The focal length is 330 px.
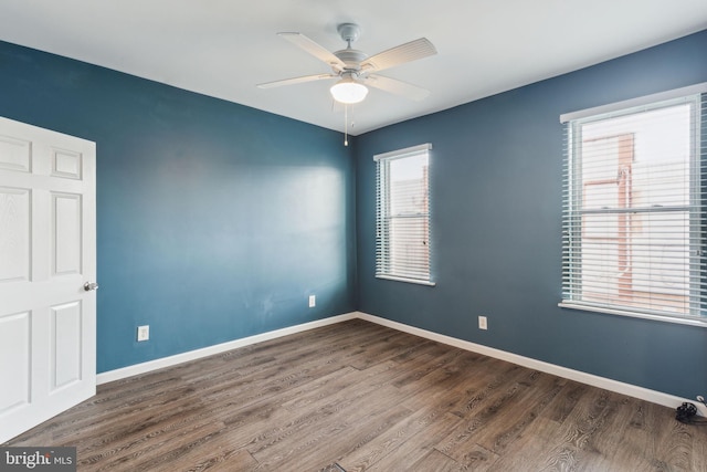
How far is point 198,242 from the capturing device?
131 inches

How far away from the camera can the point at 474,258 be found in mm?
3508

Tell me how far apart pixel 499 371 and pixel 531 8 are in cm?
279

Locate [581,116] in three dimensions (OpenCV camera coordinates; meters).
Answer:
(1.88, -0.98, 2.74)

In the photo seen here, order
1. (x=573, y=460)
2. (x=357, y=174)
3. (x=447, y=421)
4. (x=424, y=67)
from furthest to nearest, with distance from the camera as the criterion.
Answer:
(x=357, y=174) → (x=424, y=67) → (x=447, y=421) → (x=573, y=460)

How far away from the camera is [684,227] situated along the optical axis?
2.34m

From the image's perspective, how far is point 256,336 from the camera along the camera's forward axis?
12.3ft

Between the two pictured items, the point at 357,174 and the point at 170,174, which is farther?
the point at 357,174

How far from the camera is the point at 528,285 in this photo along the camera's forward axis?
3.12m

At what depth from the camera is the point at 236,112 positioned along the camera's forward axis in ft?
11.7

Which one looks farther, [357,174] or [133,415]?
[357,174]

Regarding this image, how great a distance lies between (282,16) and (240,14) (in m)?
0.26

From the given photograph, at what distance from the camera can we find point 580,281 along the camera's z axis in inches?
111

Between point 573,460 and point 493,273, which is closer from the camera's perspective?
point 573,460

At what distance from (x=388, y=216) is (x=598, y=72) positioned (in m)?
2.54

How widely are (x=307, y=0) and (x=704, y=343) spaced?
3.39 metres

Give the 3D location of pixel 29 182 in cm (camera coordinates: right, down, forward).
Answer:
(-210, -34, 216)

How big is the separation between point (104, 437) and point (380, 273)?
318cm

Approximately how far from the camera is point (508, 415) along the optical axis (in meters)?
2.31

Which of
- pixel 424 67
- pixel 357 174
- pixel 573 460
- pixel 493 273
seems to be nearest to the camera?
pixel 573 460

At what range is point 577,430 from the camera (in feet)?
7.00

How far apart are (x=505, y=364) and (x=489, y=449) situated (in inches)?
53.7

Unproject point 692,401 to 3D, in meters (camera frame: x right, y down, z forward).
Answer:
(2.34, 1.15, 2.31)
